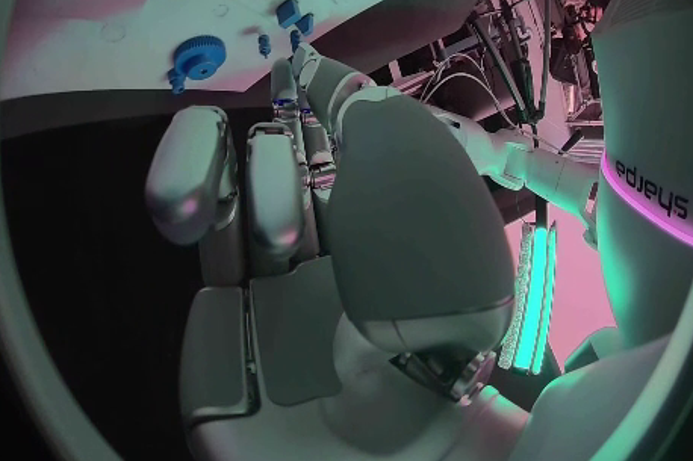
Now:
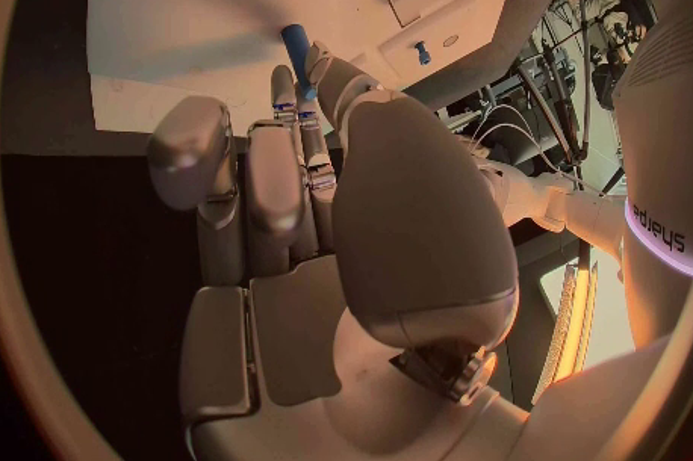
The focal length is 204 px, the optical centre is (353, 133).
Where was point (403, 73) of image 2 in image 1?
out of view
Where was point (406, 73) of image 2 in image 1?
out of view
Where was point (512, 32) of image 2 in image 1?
out of view
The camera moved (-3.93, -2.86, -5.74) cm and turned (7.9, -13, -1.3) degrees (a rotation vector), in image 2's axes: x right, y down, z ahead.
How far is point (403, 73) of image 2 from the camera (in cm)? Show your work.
In image 1: out of view, so can't triangulate
Depth ≈ 28.1 cm
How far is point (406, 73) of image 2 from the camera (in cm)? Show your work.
In image 1: out of view, so can't triangulate
Depth ≈ 28.2 cm
